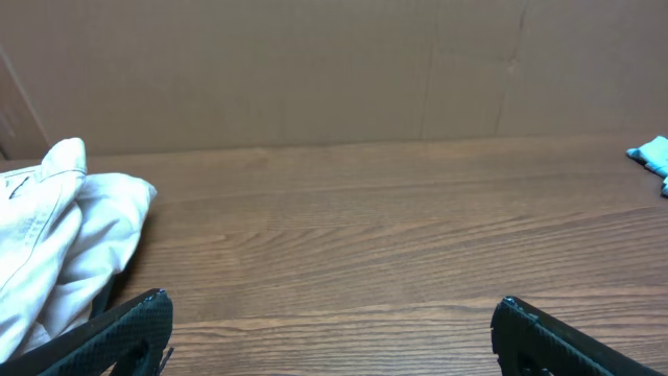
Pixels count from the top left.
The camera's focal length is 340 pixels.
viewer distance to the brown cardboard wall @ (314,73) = 55.7 cm
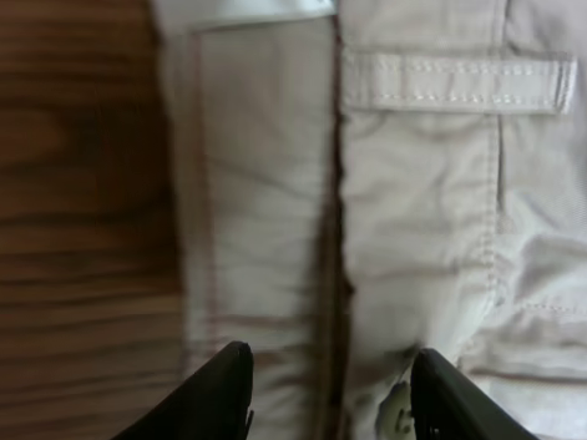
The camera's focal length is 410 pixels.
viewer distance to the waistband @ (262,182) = 11.1 cm
